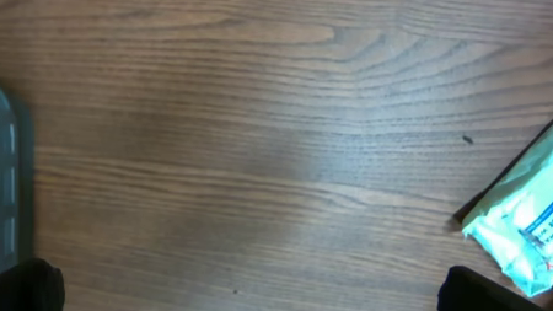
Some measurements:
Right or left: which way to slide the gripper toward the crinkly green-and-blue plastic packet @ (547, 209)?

Right.

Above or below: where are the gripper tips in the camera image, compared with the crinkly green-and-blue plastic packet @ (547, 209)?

Below.

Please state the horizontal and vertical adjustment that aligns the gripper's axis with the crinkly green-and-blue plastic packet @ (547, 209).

Right 0.212 m / down 0.093 m.

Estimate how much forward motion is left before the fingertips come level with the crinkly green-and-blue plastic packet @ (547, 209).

0.159 m.

